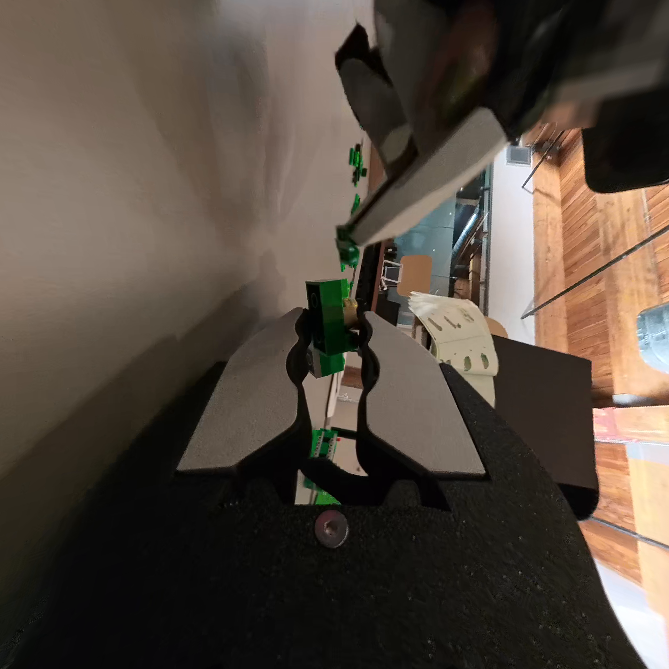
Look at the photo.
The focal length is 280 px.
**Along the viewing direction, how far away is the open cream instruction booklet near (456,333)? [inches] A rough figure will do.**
22 in.

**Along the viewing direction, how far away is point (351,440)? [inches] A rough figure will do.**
149 in.

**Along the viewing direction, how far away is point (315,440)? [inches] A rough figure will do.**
15 in.

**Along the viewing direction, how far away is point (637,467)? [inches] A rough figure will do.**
95 in.

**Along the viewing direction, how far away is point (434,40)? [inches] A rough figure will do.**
3 in.

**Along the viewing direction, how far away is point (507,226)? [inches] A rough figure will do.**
180 in.

